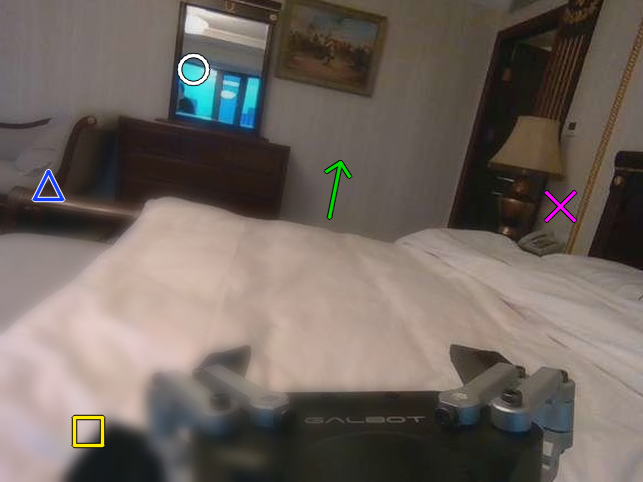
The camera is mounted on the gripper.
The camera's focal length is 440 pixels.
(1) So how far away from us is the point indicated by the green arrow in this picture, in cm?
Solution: 372 centimetres
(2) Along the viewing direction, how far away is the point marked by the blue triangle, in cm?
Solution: 274 centimetres
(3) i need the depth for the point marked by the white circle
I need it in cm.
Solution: 335 centimetres
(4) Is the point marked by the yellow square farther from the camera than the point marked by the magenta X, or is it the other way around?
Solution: the point marked by the magenta X
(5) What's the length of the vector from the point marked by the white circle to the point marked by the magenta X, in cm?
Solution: 273 centimetres
